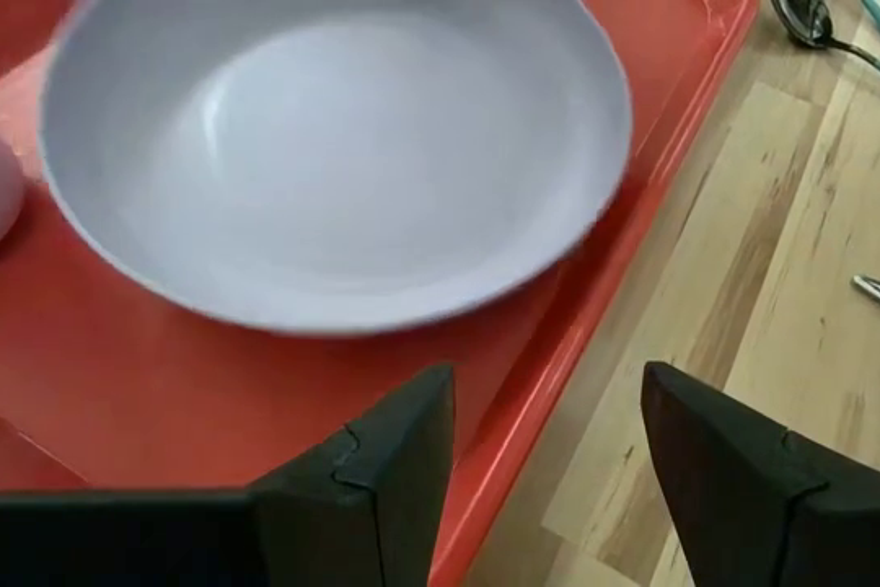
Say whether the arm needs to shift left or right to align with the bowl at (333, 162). Left, no doubt.
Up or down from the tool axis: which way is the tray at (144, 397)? It's down.
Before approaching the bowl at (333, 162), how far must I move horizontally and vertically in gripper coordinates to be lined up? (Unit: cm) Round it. The gripper should go 10 cm to the left and 3 cm up.
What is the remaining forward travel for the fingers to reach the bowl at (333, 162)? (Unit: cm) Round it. The bowl at (333, 162): 17 cm.
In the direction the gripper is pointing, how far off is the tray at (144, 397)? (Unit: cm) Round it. Looks like 8 cm.
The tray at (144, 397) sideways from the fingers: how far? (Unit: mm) My estimate is 151 mm to the left.
